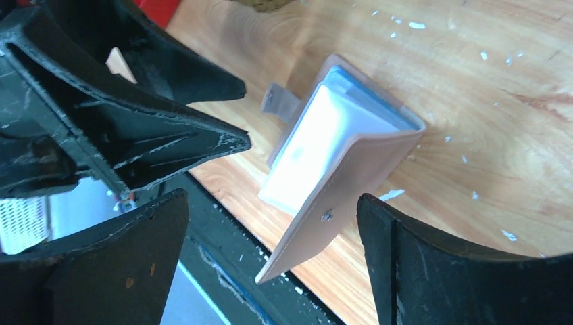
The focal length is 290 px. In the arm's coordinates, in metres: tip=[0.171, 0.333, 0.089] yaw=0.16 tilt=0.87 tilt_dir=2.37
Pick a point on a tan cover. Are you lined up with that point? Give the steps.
Tan cover: pixel (373, 154)
Going straight down, the gripper lands at: (311, 178)
Gap right in the image ~ 0.043 m
Gap up in the image ~ 0.022 m
Image right, in the arm's axes = (cos(yaw), sin(yaw)) = (cos(0.16), sin(0.16)) = (0.987, 0.159)
Image up, in the arm's axes = (-sin(yaw), cos(yaw)) = (-0.159, 0.987)
Move = gap right * image right + gap up * image up = 0.043 * (0.987, 0.159) + 0.022 * (-0.159, 0.987) = (0.039, 0.029) m
Target = tip + move = (0.171, 0.333) + (0.039, 0.029) = (0.210, 0.362) m
Distance to move = sqrt(0.039**2 + 0.029**2) = 0.049 m
Lined up (within 0.02 m)? 0.049 >= 0.02, so no
